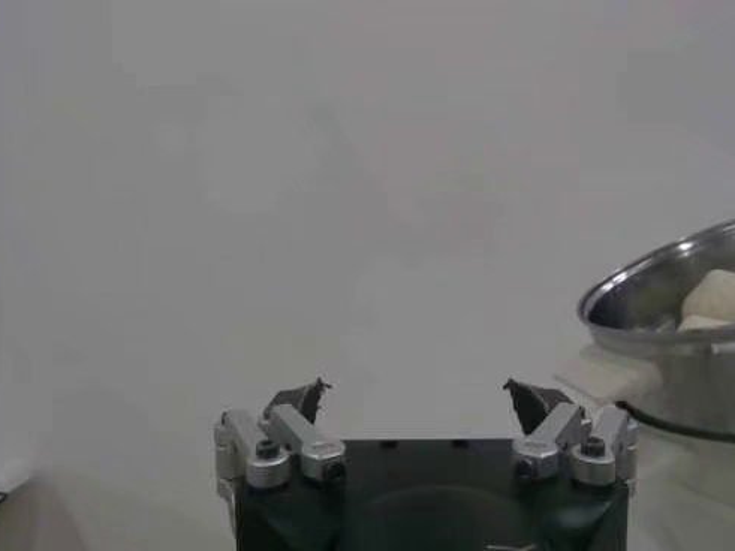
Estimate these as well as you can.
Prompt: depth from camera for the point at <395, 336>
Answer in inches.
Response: Around 26.4 in.

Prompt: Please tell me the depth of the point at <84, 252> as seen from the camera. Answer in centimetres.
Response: Around 64.5 cm.

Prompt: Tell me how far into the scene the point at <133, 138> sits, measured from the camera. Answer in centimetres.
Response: Around 63.7 cm.

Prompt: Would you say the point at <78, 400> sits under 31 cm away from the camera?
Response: No.

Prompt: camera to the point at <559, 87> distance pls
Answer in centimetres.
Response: Around 65.6 cm.

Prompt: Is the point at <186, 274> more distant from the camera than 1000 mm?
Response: No.

